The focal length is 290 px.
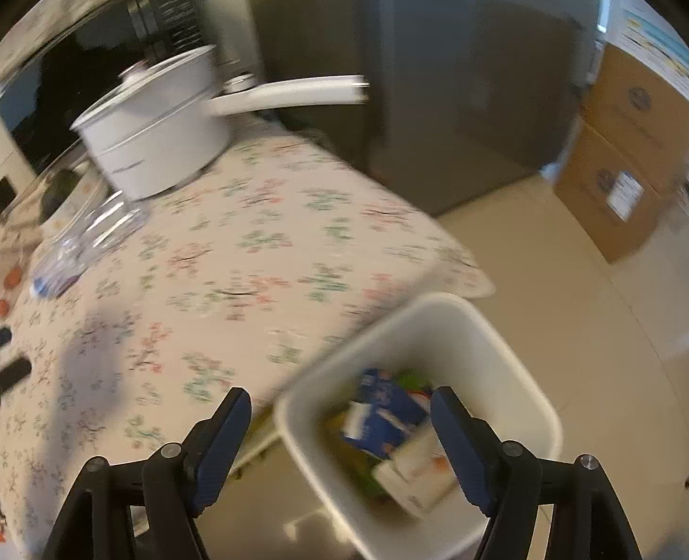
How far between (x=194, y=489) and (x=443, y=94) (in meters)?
0.54

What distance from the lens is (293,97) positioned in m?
0.31

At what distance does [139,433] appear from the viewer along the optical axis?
18.0 centimetres

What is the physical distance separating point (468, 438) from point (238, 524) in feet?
1.71

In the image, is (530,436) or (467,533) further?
(530,436)

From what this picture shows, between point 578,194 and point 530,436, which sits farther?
point 578,194

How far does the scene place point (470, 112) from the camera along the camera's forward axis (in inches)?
17.89

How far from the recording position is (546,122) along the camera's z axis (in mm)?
601

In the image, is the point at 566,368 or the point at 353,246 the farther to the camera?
the point at 566,368

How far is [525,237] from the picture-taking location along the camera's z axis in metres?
0.67

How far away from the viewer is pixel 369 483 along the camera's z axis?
0.29m

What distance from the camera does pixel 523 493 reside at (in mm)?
47

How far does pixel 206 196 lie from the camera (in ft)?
1.12

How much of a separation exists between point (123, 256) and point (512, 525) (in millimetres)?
428

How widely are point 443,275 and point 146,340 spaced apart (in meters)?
0.30

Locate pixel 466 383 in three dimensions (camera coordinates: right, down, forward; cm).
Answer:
(15.8, 12.9, 33.3)

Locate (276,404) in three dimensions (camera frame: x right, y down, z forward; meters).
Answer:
(-0.060, 0.108, 0.234)

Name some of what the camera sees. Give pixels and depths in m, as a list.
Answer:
- bin (497, 341): 0.259 m
